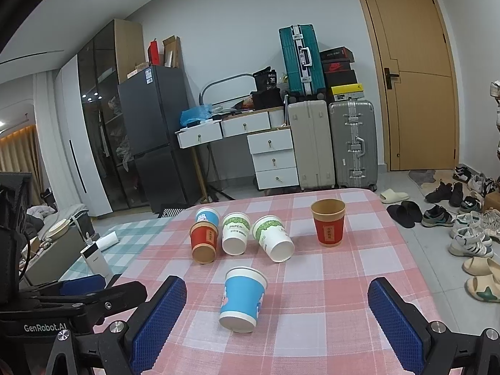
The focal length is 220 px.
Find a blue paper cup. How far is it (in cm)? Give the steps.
Location: (245, 285)
Endpoints: (223, 296), (262, 303)
Apparent span = sqrt((262 - 223)**2 + (303 - 296)**2) = 40 px
Real span ~ 5.9 cm
Distance = focal length * real span / apparent span = 220 * 5.9 / 40 = 32.5 cm
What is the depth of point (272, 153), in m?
1.76
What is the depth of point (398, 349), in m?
0.07
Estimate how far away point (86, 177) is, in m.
2.16
